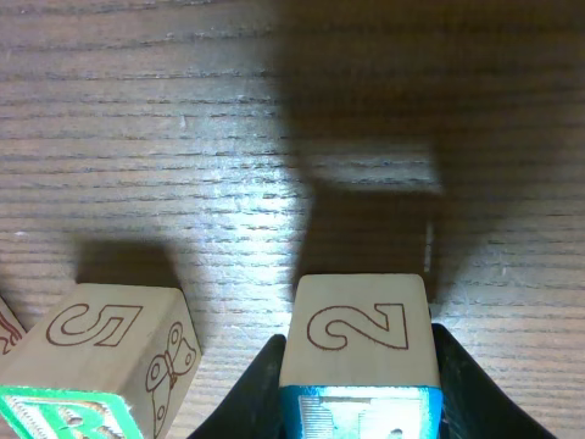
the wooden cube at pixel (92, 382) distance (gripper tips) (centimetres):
5.4
